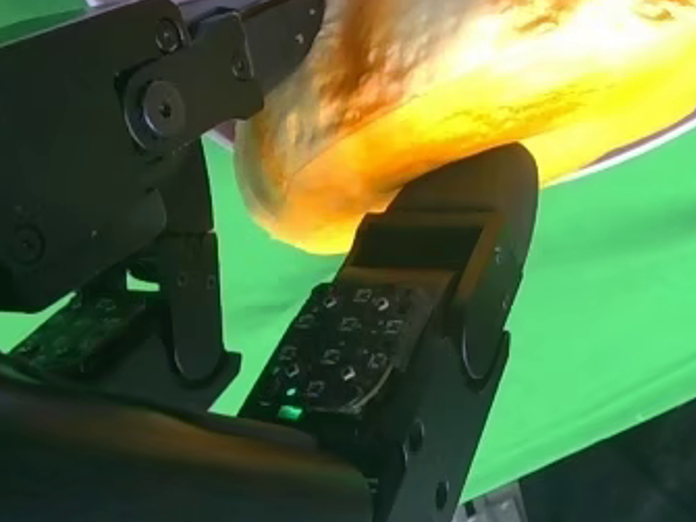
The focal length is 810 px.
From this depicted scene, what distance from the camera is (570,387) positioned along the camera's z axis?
1.262ft

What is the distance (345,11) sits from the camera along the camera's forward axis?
165 mm

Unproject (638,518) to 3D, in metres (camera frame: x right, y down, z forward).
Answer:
(0.269, 0.238, 0.728)

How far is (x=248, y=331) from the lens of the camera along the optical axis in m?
0.280

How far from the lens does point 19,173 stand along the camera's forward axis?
0.103 meters

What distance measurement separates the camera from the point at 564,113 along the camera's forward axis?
0.464 ft

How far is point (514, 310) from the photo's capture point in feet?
1.032

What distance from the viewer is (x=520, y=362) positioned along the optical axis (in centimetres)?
35.0

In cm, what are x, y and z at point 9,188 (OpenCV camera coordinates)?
(-4.2, -0.9, 10.2)

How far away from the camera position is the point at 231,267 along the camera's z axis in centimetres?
25.1

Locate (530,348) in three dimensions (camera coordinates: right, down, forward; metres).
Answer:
(0.078, 0.037, 0.342)

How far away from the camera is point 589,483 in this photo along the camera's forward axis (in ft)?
2.493
